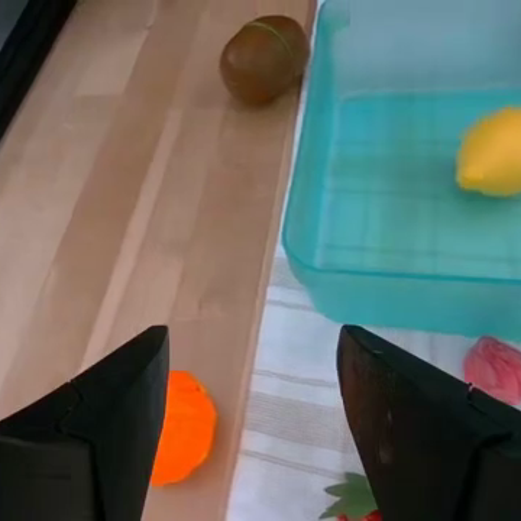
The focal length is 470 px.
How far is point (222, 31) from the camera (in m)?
0.396
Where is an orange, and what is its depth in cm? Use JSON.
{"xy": [183, 426], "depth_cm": 20.3}
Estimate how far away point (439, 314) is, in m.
0.201
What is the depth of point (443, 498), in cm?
6.5
